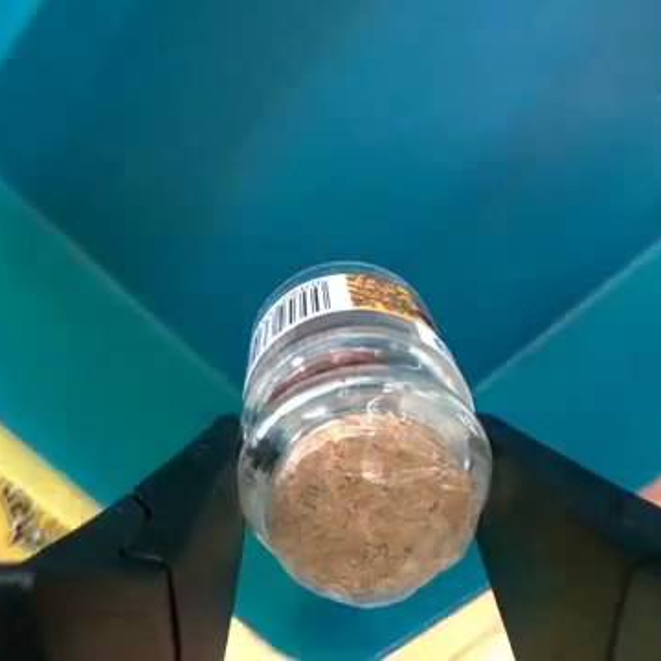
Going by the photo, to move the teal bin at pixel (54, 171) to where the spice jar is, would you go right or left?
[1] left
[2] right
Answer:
2
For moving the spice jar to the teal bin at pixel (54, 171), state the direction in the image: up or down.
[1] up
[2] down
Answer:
1
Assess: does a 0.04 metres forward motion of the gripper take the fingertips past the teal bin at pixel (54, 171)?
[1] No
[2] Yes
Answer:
1
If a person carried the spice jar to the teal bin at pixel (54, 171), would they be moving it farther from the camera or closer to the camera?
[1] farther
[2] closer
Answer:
1
